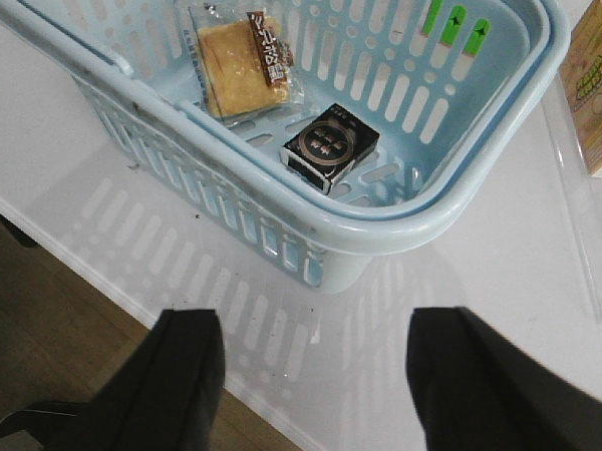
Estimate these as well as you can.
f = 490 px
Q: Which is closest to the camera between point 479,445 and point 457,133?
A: point 479,445
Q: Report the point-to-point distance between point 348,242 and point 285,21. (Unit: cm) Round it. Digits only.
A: 30
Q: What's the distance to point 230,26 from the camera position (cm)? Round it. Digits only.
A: 41
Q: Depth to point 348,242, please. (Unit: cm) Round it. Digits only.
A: 22
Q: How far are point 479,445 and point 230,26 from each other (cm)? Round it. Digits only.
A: 40
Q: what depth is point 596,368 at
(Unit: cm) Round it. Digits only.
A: 39
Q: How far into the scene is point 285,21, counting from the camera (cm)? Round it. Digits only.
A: 44
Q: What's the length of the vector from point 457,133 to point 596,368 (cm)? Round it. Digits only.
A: 21
